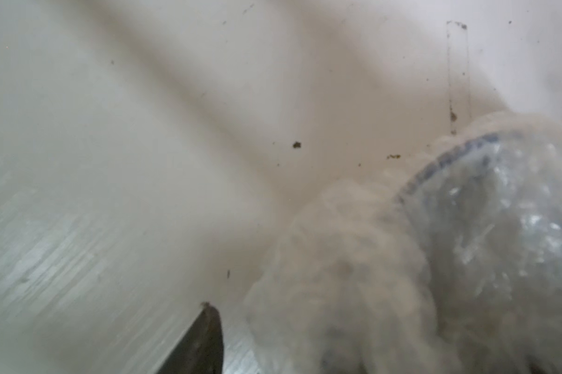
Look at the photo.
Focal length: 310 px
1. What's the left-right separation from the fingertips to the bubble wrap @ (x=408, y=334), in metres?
0.03 metres to the right
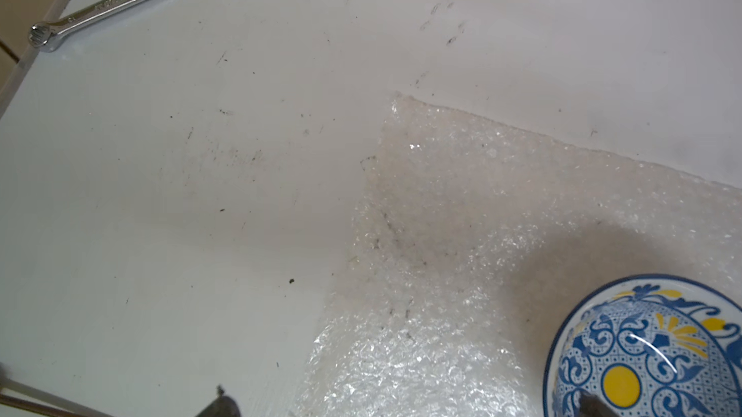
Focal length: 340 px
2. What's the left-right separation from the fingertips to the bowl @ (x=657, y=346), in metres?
0.15 metres to the right
